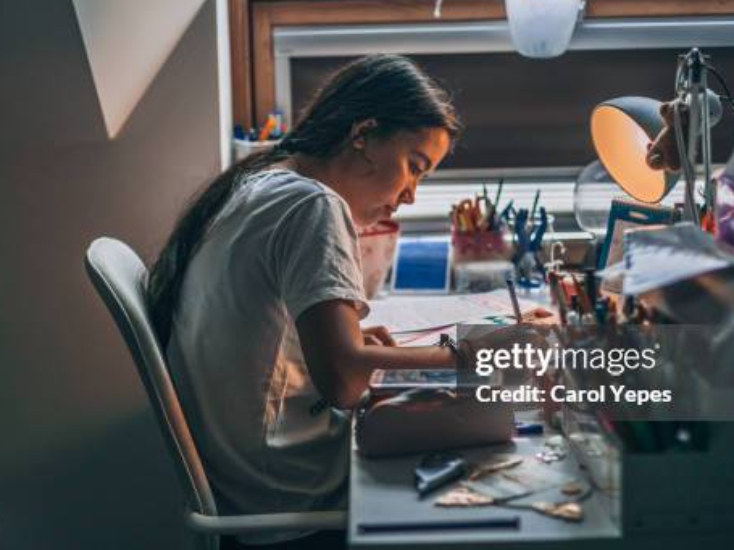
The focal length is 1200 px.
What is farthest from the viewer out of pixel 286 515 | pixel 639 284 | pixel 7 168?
pixel 7 168

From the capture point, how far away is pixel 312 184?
151 cm

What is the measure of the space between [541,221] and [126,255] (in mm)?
895

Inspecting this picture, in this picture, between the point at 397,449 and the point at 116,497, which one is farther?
the point at 116,497

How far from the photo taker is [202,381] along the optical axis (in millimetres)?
1529

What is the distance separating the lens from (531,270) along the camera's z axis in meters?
2.24

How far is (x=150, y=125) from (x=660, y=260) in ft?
4.31

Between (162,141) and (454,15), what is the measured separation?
2.18 ft

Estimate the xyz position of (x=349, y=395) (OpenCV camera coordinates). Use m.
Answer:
(-0.02, 0.14, 1.43)

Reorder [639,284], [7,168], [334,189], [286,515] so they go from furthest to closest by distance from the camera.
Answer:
[7,168] → [334,189] → [286,515] → [639,284]

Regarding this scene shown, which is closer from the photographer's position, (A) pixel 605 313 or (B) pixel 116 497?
(A) pixel 605 313

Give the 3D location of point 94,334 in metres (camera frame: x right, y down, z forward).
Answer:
(-0.52, 0.11, 2.31)

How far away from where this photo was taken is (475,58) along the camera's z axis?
8.46 feet

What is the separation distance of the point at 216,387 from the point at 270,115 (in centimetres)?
104

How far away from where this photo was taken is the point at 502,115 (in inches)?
103

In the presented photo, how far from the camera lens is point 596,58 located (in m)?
2.58

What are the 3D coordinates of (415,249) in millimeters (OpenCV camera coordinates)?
(94, -50, 2330)

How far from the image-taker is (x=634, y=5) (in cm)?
245

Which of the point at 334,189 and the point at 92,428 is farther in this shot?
the point at 92,428

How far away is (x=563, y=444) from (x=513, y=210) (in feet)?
3.43

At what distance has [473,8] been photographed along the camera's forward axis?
245 centimetres

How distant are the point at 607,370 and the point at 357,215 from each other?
567 mm

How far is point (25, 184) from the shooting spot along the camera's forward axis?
7.29 ft
